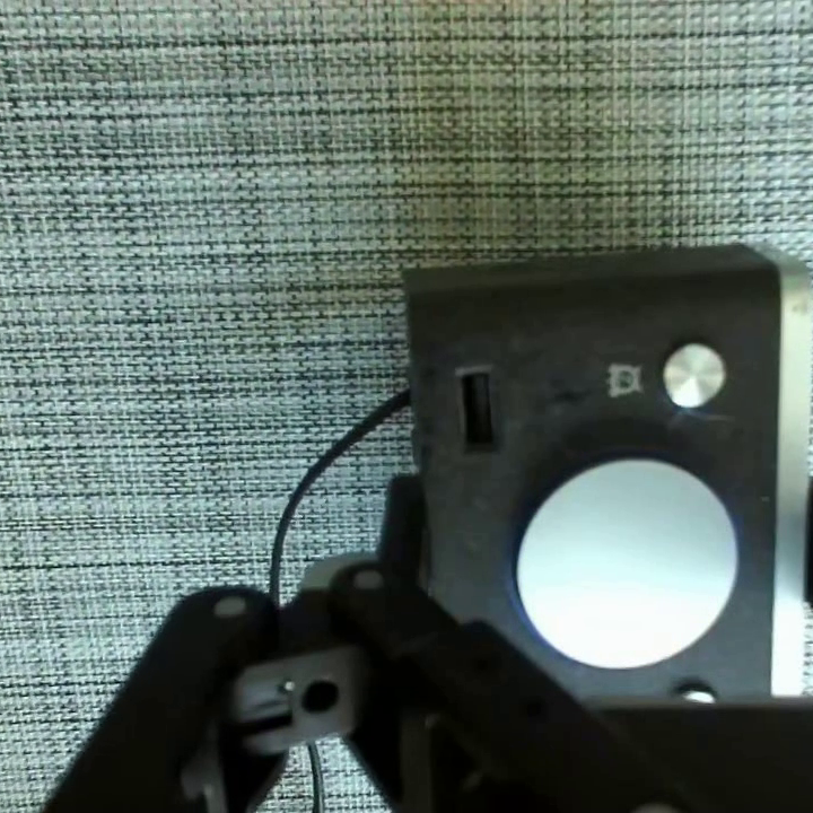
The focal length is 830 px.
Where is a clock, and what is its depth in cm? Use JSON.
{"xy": [603, 322], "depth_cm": 14.4}
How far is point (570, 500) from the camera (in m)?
0.146
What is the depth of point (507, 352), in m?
0.145
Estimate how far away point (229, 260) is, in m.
0.201
